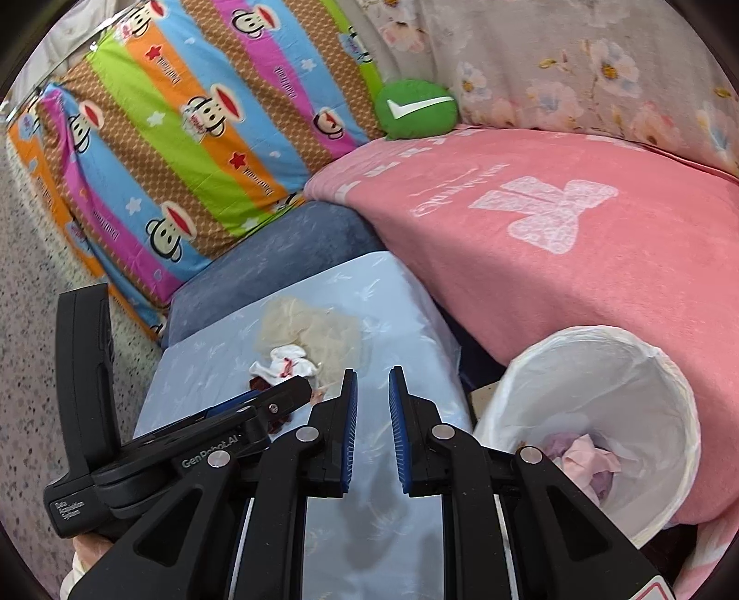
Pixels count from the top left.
[request] How far do you reckon the surface at [429, 308] is from the surface at [246, 336]? Answer in cm. Roughly is fine. Tell me briefly.
[reply] Looks like 35 cm.
[request] closer one? the surface at [247, 461] / the surface at [424, 197]
Tell me briefly.
[reply] That's the surface at [247, 461].
[request] Which object lies further away from the lens, the surface at [293, 90] or the surface at [246, 336]? Tell me briefly.
[reply] The surface at [293, 90] is further away.
